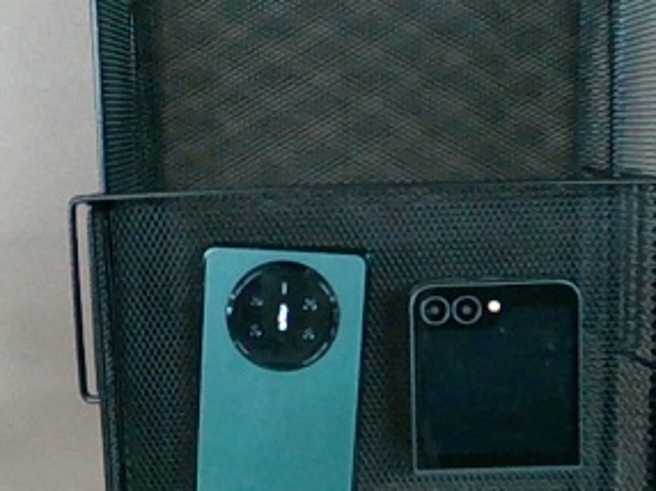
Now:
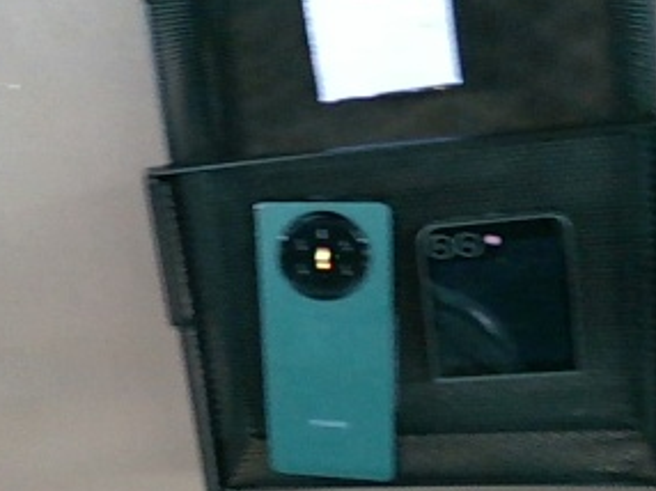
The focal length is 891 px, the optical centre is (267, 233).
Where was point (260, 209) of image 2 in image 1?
[211, 255]
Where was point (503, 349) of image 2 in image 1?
[496, 437]
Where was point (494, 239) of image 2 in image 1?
[494, 305]
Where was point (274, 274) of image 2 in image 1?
[220, 335]
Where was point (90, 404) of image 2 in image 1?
out of view
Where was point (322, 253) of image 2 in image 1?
[280, 312]
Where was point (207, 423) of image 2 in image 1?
out of view
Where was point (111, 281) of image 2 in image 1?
out of view
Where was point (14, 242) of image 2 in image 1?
out of view
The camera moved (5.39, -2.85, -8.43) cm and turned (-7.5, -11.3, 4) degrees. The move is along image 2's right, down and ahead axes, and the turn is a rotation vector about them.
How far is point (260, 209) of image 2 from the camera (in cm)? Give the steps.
Same point in image 1: (211, 255)
Lens distortion: small
Without the rotation = (211, 255) rotated by (7.5, 11.3, -4) degrees = (385, 135)
Shift in x = 385 − 260 = 125 px
Pixels from centre = 385 − 267 = 118 px
Depth = (focal length × move right − pixels from centre × move ahead) ÷ shift = (891 × 5.39 − 118 × (-8.43)) ÷ 125 = (4802.49 − (-994.74)) ÷ 125 = 5797.23 ÷ 125 = 46.4 cm
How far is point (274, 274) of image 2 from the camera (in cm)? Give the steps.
Same point in image 1: (220, 335)
Lens distortion: small
Without the rotation = (220, 335) rotated by (7.5, 11.3, -4) degrees = (400, 215)
Shift in x = 400 − 274 = 126 px
Pixels from centre = 400 − 267 = 133 px
Depth = (focal length × move right − pixels from centre × move ahead) ÷ shift = (891 × 5.39 − 133 × (-8.43)) ÷ 126 = (4802.49 − (-1121.19)) ÷ 126 = 5923.68 ÷ 126 = 47.0 cm
